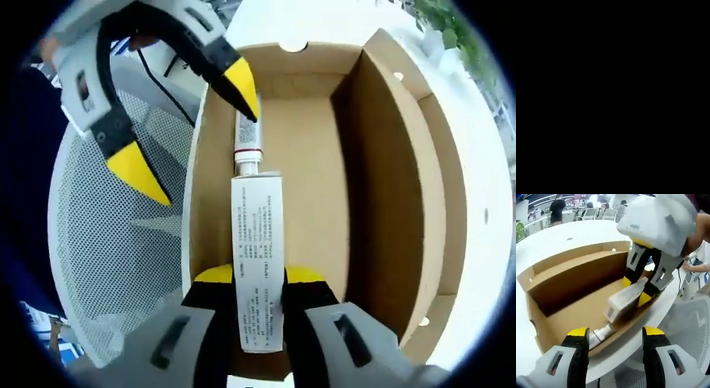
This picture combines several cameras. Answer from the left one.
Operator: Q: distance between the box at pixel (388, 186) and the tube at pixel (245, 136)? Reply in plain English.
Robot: The actual distance between the box at pixel (388, 186) and the tube at pixel (245, 136) is close to 0.145 meters.
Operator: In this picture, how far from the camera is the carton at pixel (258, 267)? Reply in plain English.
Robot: The z-distance from the camera to the carton at pixel (258, 267) is 0.087 meters.
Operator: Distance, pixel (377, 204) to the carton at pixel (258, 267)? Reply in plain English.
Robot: The estimated distance from the carton at pixel (258, 267) to pixel (377, 204) is 0.124 meters.
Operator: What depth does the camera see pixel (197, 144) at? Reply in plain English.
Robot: Looking through the camera, pixel (197, 144) is about 0.108 meters away.
